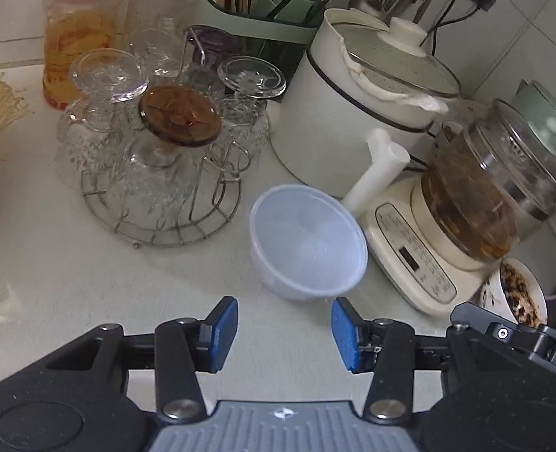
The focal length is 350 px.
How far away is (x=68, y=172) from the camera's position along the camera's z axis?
308 millimetres

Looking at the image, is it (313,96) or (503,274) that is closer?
(313,96)

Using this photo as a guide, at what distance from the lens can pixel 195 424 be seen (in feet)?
0.182

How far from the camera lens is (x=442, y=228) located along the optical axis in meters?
0.380

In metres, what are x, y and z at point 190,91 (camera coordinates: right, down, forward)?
(-0.063, -0.095, 0.232)

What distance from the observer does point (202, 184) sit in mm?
355

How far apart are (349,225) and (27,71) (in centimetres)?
46.7

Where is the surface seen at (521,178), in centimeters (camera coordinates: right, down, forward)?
(25.2, -4.9, 29.7)

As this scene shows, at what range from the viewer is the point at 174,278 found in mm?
296

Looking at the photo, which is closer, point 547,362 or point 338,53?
point 547,362

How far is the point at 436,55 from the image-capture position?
0.666m

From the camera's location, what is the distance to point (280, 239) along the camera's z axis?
36.4 centimetres

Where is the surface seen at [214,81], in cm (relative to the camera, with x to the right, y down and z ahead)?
(-5.4, -12.2, 27.6)

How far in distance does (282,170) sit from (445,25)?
0.519 metres

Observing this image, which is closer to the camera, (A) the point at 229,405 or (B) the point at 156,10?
(A) the point at 229,405

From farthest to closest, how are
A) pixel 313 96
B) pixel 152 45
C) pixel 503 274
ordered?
pixel 503 274 > pixel 313 96 > pixel 152 45

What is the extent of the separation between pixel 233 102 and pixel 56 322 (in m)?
0.239

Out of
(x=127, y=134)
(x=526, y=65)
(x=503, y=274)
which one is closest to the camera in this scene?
(x=127, y=134)

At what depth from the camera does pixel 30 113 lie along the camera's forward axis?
12.73 inches

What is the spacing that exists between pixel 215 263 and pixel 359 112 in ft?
0.658

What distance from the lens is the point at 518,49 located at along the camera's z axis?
27.38 inches

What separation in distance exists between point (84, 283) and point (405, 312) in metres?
0.333

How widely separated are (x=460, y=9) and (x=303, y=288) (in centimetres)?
66.9
